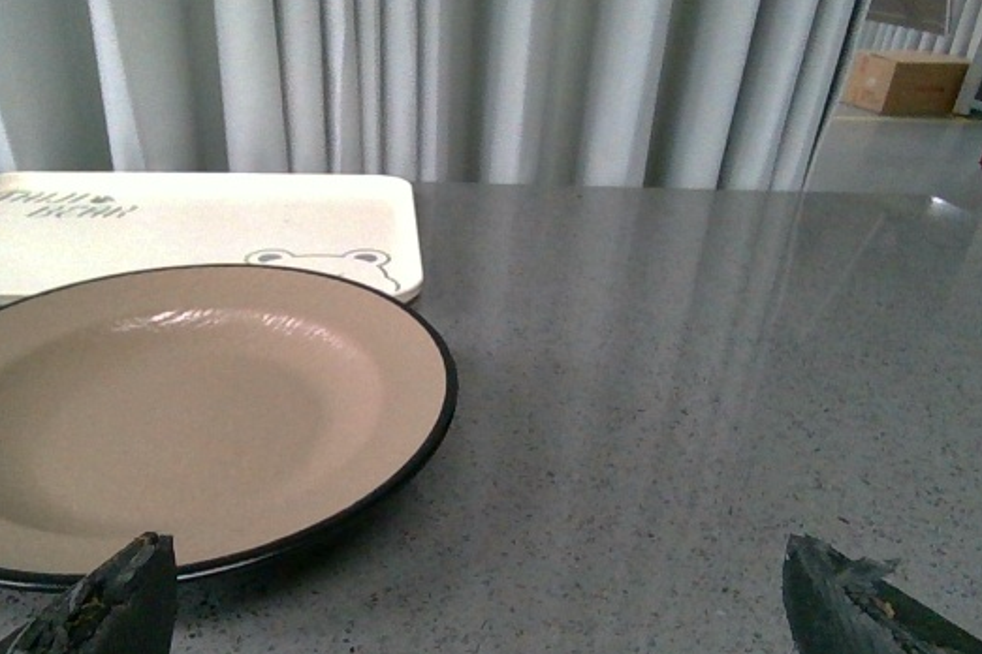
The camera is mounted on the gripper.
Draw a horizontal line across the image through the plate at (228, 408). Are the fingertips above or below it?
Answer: In the image, the fingertips are below the plate at (228, 408).
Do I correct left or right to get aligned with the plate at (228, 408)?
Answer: My answer: left.
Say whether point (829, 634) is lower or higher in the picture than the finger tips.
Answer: Point (829, 634) is lower in the picture.
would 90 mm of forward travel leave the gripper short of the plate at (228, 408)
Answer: Yes
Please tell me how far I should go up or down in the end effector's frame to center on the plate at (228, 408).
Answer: Go 104 mm down.
